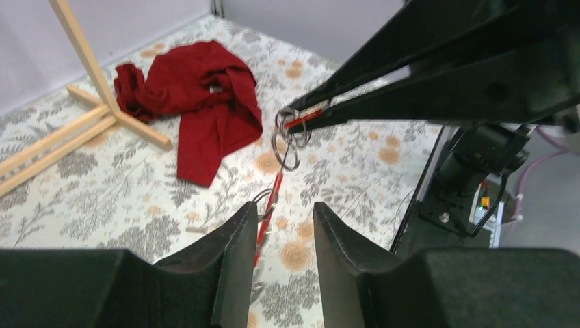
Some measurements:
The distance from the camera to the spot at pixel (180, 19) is 0.813 meters.
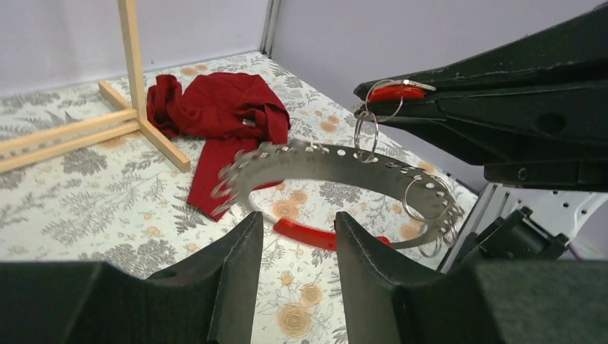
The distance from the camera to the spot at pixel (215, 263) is 0.082 meters.
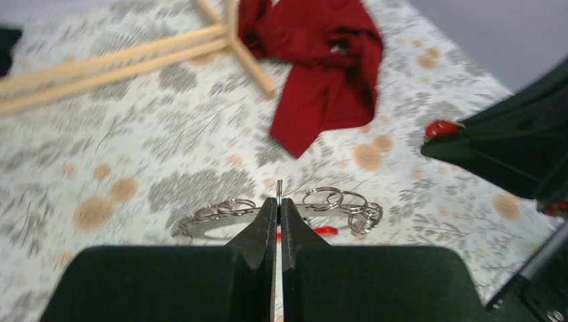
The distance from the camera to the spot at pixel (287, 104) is 0.442 meters.
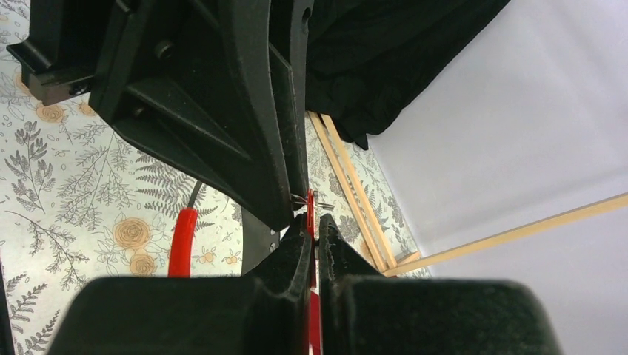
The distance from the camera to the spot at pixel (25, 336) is 0.286 meters.
